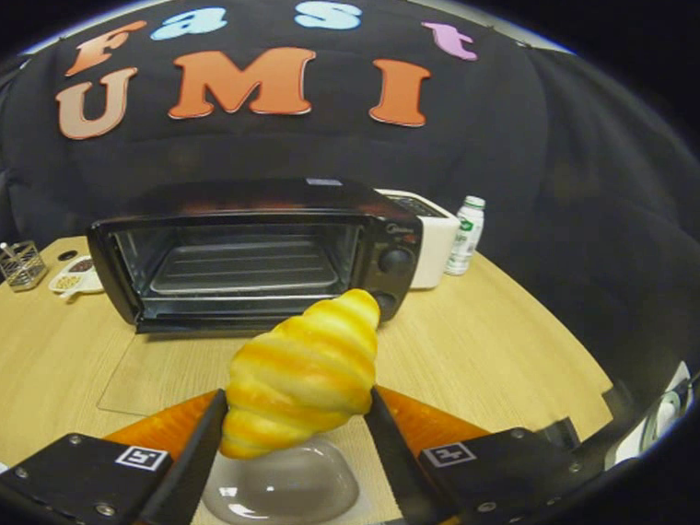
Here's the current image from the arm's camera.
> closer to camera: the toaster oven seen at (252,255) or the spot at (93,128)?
The toaster oven seen at (252,255)
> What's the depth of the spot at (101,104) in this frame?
535 millimeters
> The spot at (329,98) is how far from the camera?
704 millimeters
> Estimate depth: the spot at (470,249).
593 millimeters
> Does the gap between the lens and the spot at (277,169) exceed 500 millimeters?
Yes
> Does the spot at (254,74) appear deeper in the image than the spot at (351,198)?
Yes
